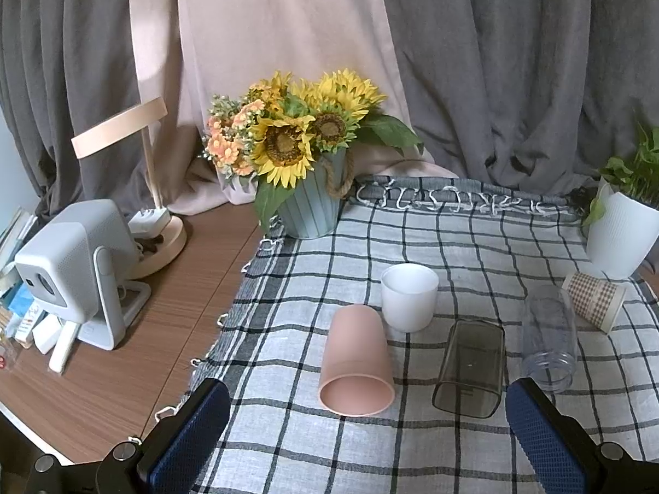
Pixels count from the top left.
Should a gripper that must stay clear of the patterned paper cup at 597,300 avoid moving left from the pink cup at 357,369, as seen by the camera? No.
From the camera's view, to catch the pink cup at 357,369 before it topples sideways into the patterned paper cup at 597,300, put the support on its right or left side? Right.
